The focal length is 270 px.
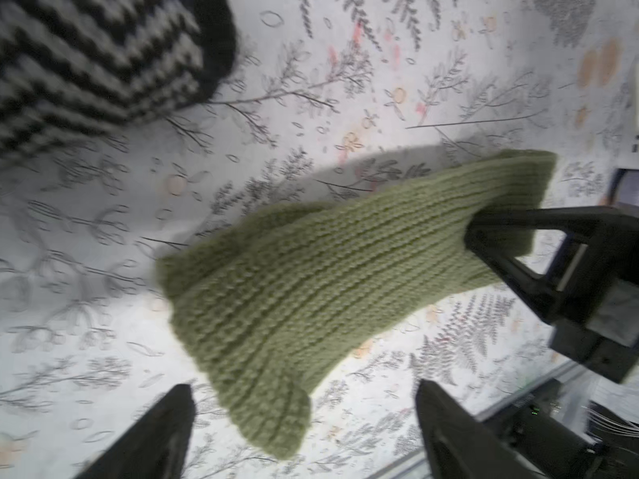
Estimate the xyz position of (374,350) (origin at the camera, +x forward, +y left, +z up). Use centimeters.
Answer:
(21.5, -4.2, -8.1)

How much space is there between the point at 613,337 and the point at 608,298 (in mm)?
21

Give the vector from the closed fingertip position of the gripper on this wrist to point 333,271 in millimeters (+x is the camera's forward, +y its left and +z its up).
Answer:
(56, -15, 34)

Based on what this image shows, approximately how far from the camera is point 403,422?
0.866 feet

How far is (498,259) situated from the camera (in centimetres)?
20.6

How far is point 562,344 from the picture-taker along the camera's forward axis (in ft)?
0.579

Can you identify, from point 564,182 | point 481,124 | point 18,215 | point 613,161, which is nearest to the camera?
point 18,215

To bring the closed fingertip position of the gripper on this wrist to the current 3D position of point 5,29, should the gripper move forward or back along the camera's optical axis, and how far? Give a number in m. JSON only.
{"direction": "back", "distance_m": 0.042}

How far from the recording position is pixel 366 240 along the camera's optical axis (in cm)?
16.2

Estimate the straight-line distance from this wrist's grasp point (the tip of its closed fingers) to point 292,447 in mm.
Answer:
70

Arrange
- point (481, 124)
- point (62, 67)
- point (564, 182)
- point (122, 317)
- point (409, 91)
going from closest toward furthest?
point (62, 67), point (122, 317), point (409, 91), point (481, 124), point (564, 182)

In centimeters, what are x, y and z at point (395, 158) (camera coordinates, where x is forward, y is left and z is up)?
(17.7, -4.8, 4.9)

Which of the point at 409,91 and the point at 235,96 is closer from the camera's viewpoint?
the point at 235,96

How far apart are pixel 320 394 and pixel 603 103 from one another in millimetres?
380

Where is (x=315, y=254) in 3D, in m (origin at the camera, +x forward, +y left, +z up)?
(0.144, 0.003, -0.008)

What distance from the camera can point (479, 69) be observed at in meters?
0.194

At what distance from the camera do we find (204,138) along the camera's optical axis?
4.67 inches

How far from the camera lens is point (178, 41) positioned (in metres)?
0.081

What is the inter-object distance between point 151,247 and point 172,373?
0.067 meters

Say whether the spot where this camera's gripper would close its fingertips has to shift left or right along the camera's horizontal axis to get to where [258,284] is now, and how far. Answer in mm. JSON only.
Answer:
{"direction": "left", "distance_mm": 22}

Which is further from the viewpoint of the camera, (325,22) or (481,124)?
(481,124)

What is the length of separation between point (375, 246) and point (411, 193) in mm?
40

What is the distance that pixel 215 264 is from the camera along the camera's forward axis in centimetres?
12.7

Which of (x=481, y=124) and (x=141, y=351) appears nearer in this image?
(x=141, y=351)

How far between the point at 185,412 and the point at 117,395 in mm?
73

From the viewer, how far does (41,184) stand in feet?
0.308

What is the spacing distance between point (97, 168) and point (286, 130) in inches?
3.32
